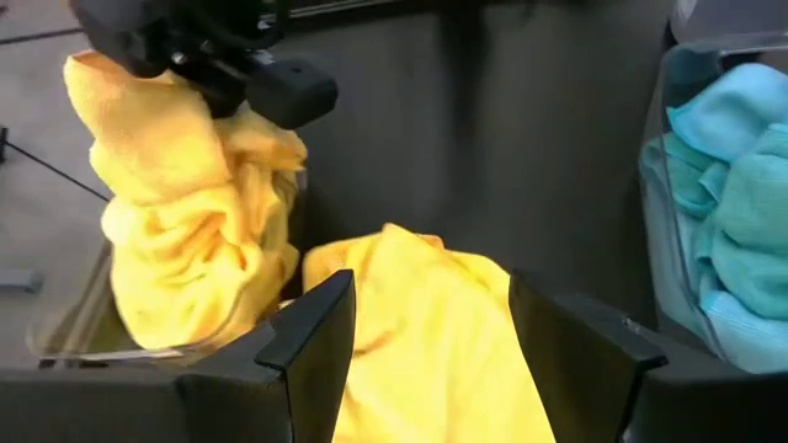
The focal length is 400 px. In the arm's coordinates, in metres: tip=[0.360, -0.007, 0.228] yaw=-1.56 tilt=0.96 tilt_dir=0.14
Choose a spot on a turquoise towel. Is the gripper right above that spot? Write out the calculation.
Turquoise towel: at (720, 122)
Spot straight below the gripper: (468, 416)
Error right in the picture ≈ 0.202 m
Error up in the picture ≈ 0.175 m
Picture right, in the arm's axes = (cos(yaw), sin(yaw)) = (cos(-1.56), sin(-1.56)) = (0.011, -1.000)
Picture up, in the arm's axes = (-sin(yaw), cos(yaw)) = (1.000, 0.011)
Move = error right · picture right + error up · picture up = 0.202 · (0.011, -1.000) + 0.175 · (1.000, 0.011) = (0.177, -0.200) m
New position = tip + move = (0.360, -0.007) + (0.177, -0.200) = (0.537, -0.207) m
Length of the move = √(0.177² + (-0.200)²) = 0.267 m
Lined up (within 0.02 m)? 0.267 ≥ 0.02, so no
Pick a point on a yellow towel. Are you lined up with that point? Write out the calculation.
Yellow towel: at (195, 171)
Spot straight below the gripper: (468, 416)
Error right in the picture ≈ -0.169 m
Error up in the picture ≈ 0.143 m
Picture right, in the arm's axes = (cos(yaw), sin(yaw)) = (cos(-1.56), sin(-1.56)) = (0.011, -1.000)
Picture up, in the arm's axes = (-sin(yaw), cos(yaw)) = (1.000, 0.011)
Move = error right · picture right + error up · picture up = -0.169 · (0.011, -1.000) + 0.143 · (1.000, 0.011) = (0.141, 0.171) m
New position = tip + move = (0.360, -0.007) + (0.141, 0.171) = (0.501, 0.164) m
Length of the move = √(0.141² + 0.171²) = 0.222 m
Lined up (within 0.02 m)? 0.222 ≥ 0.02, so no
